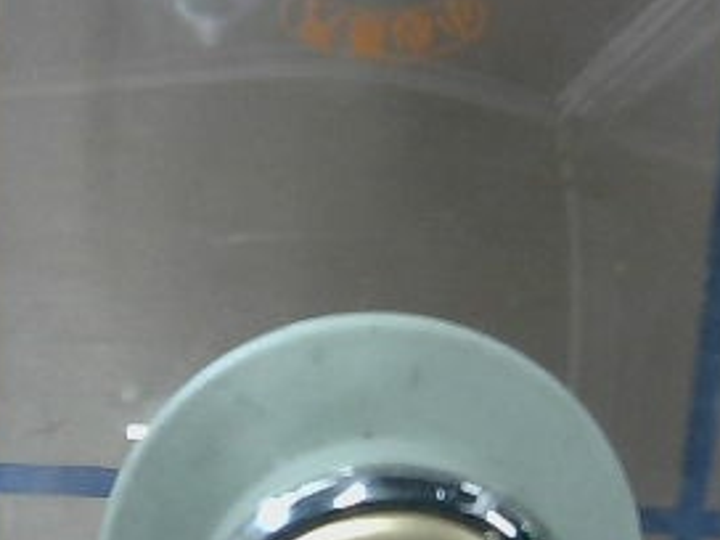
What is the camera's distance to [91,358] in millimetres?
401

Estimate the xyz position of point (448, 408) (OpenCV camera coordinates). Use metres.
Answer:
(0.011, 0.017, 0.155)

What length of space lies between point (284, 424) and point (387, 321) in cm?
1.9

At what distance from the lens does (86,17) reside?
384 mm

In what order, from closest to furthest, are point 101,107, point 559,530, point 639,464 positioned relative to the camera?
point 559,530
point 101,107
point 639,464

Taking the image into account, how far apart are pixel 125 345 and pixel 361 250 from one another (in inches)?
3.27

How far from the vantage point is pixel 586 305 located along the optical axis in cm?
40.9

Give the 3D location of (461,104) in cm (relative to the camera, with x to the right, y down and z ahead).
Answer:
(3.2, -5.2, 39.9)

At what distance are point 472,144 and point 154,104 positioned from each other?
10.1 cm

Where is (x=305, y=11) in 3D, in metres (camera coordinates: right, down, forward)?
(-0.017, -0.080, 0.389)

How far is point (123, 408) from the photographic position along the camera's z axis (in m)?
0.40

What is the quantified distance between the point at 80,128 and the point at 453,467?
0.27 meters

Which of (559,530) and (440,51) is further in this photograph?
(440,51)

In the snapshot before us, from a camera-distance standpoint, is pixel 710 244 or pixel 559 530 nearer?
pixel 559 530

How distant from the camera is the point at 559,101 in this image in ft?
1.31

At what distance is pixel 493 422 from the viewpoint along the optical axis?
15.6 cm

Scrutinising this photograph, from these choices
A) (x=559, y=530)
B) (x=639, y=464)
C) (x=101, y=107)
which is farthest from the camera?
(x=639, y=464)

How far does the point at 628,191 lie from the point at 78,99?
0.18 m

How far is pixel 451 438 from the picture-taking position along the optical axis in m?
0.15

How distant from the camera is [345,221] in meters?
0.40

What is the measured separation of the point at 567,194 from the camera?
0.40m

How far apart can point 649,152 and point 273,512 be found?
291mm
